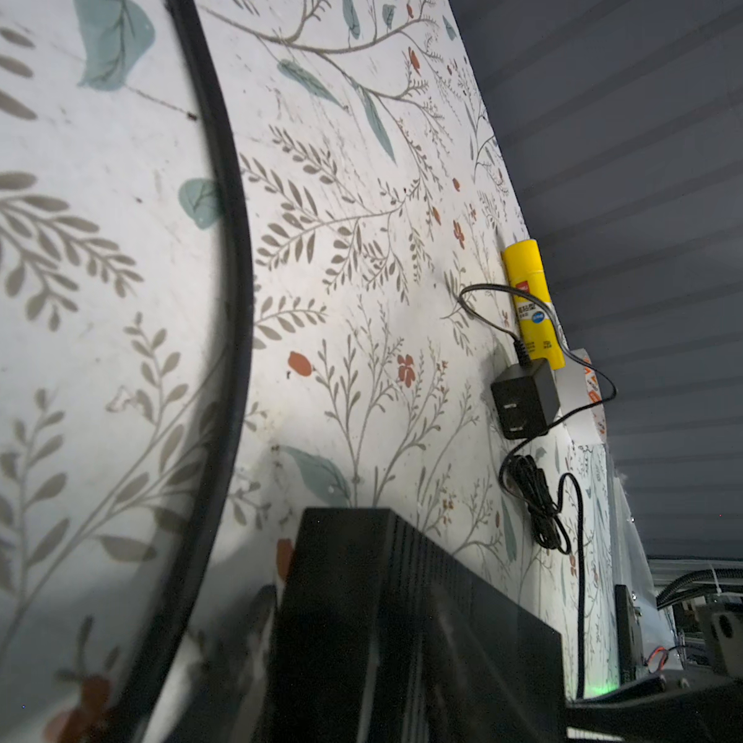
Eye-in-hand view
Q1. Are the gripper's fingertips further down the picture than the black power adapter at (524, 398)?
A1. Yes.

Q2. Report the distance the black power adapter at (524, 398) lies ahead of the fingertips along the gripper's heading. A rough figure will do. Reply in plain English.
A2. Approximately 150 mm.

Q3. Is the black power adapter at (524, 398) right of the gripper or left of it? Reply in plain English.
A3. I'd say right.

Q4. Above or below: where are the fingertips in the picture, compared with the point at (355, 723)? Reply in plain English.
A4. The fingertips appear above the point at (355, 723) in the picture.

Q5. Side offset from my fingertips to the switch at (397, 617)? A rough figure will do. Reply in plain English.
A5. 11 mm right to line up with the switch at (397, 617).

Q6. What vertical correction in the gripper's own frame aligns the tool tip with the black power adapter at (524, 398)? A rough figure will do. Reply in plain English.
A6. The TCP, moving up or down in the tool frame to center on the black power adapter at (524, 398), needs to go 35 mm down.

